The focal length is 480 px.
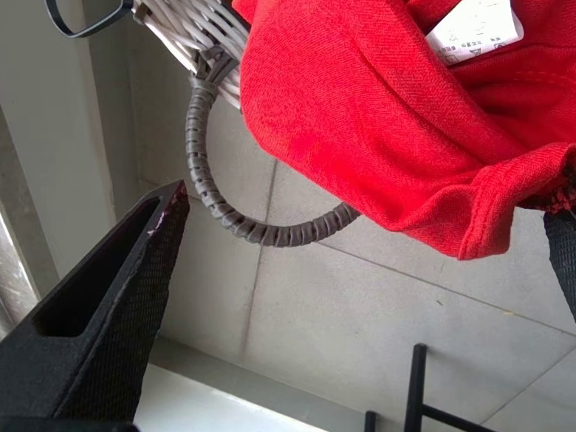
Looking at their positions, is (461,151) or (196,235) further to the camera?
(196,235)

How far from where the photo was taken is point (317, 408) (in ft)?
4.143

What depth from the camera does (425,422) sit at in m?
1.188

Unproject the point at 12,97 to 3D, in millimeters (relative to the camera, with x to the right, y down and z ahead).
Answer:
(-275, -118, 504)

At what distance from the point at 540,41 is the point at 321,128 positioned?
63 mm

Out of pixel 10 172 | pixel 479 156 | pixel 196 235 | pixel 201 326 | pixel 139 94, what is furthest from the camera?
pixel 201 326

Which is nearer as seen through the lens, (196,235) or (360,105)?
(360,105)

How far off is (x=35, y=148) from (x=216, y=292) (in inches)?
22.22

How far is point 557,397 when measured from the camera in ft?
3.168

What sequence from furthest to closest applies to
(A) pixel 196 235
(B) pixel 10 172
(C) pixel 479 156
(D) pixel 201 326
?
(D) pixel 201 326 > (A) pixel 196 235 > (B) pixel 10 172 > (C) pixel 479 156

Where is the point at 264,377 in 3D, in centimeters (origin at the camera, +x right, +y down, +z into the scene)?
(-6.4, 42.9, 128.3)

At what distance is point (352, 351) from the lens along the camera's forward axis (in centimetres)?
107.0

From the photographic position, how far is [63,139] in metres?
0.612

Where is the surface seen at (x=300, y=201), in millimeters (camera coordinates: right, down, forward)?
(21, -24, 791)

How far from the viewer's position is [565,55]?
0.108 m

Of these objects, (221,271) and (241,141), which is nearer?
(241,141)

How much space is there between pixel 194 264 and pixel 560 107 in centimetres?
92.8

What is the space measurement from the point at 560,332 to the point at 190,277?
727 millimetres

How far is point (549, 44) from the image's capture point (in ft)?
0.361

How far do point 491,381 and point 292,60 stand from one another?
1027 mm

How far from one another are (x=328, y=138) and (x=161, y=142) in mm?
679

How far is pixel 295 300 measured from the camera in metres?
0.995

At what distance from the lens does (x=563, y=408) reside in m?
0.990
